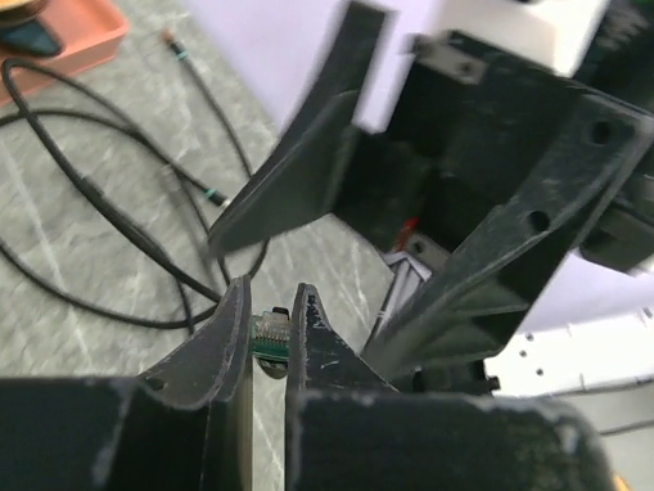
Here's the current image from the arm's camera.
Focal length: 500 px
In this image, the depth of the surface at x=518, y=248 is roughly 160 millimeters.
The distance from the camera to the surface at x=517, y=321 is 194 millimeters.
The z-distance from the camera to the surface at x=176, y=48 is 616 millimeters.
